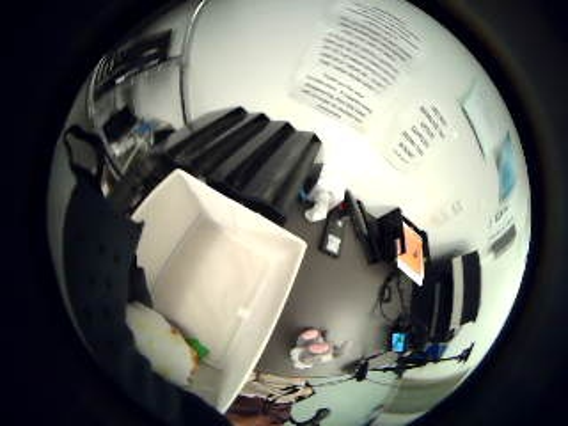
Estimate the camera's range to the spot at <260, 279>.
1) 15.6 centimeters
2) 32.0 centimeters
2)
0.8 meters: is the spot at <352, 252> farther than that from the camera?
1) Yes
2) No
2)
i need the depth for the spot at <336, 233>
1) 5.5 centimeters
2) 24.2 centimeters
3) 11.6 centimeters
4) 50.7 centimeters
4)
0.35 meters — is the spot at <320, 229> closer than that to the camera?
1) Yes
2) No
2)
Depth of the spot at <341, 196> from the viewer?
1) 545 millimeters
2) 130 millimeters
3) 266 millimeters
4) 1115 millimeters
1)
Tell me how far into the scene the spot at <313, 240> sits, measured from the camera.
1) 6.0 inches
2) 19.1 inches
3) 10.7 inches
2)
